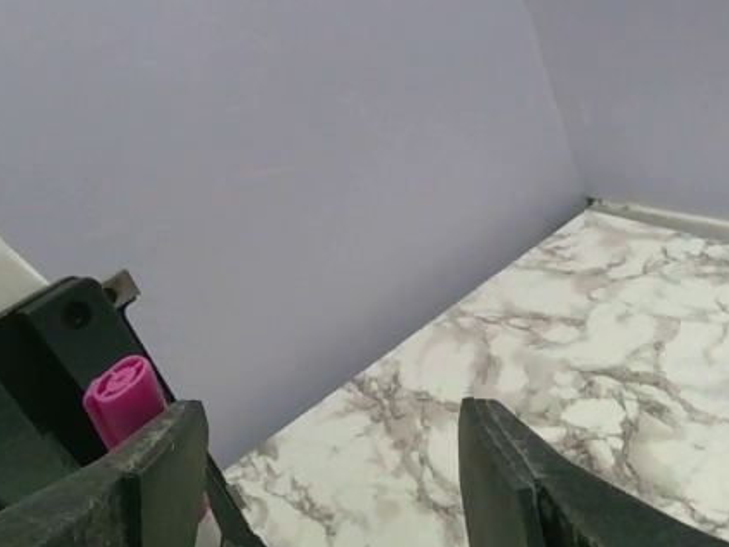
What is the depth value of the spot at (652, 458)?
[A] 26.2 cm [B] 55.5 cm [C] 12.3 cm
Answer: [B]
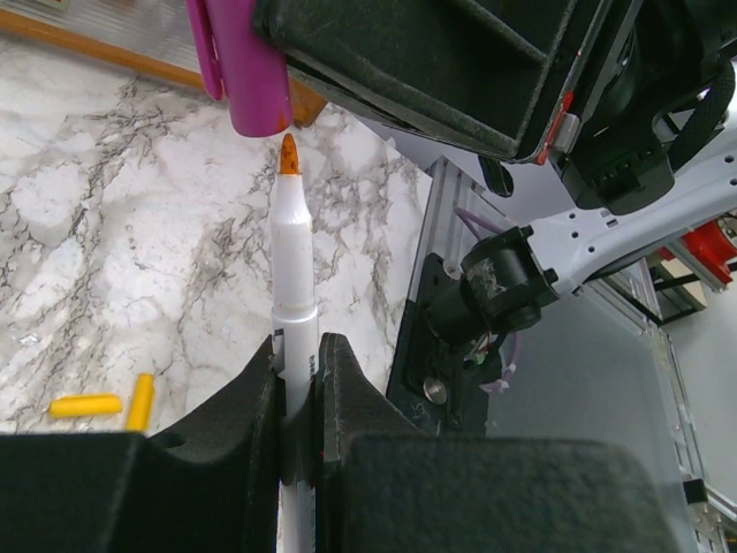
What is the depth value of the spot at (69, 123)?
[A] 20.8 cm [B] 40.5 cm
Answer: [B]
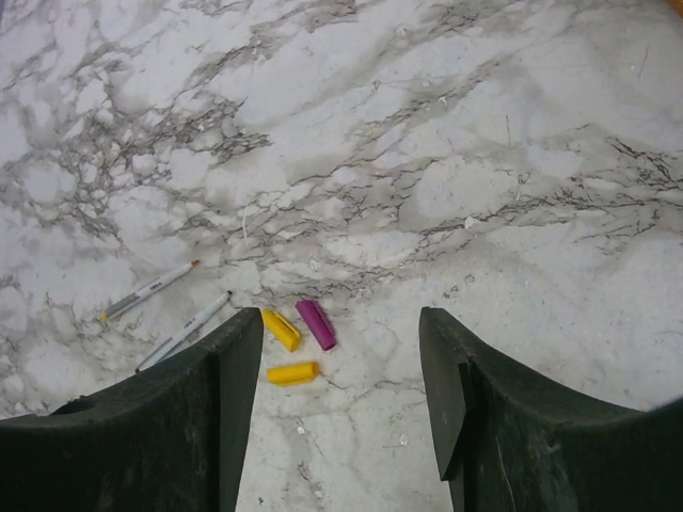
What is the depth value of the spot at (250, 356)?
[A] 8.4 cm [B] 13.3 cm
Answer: [B]
